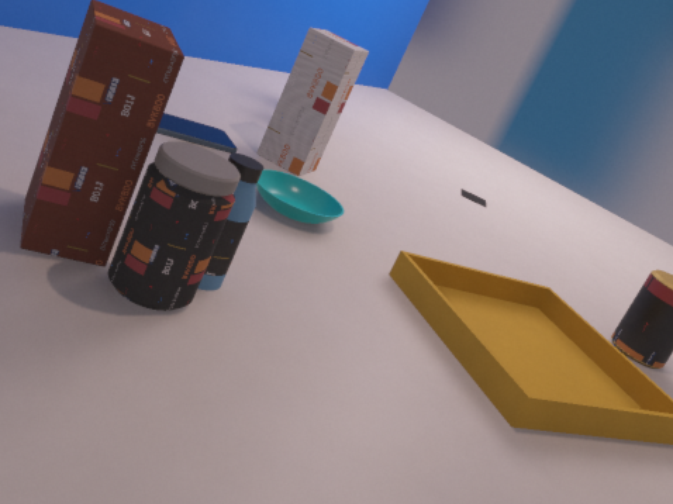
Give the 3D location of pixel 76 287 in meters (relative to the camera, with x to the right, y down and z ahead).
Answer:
(-0.193, 0.026, 0.576)

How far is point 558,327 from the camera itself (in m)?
0.953

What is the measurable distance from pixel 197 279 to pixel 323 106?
49.4cm

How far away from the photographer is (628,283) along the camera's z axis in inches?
52.79

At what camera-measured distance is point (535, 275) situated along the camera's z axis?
1135 mm

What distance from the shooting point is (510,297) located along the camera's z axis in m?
0.961

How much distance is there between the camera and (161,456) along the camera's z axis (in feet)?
1.491

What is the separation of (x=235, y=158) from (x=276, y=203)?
0.809 ft

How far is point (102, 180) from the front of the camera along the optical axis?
1.917 ft

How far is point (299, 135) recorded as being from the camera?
1.054 meters

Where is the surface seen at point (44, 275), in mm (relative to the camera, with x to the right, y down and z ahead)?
(-216, 17, 573)

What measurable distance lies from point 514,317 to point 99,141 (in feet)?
1.801

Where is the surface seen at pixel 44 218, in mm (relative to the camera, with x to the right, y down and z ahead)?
(-222, -26, 585)

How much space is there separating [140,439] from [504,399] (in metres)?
0.348

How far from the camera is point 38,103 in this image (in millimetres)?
890

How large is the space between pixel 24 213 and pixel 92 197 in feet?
0.266

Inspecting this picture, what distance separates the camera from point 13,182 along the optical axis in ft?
2.248
